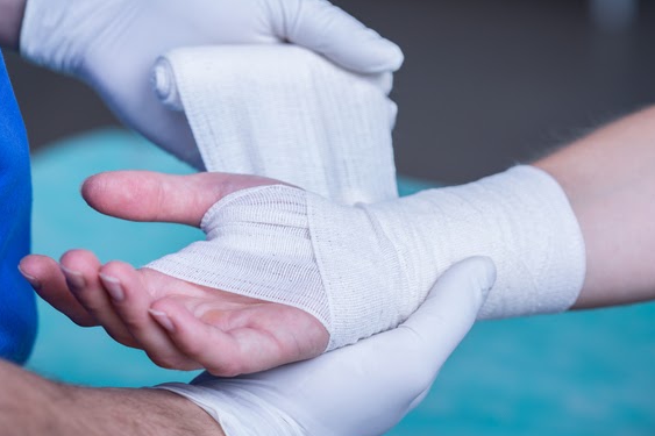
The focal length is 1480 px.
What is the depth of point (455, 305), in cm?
50.8
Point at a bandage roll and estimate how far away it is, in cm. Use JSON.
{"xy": [285, 116], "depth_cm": 58.7}
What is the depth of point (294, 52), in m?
0.591
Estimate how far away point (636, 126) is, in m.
0.609
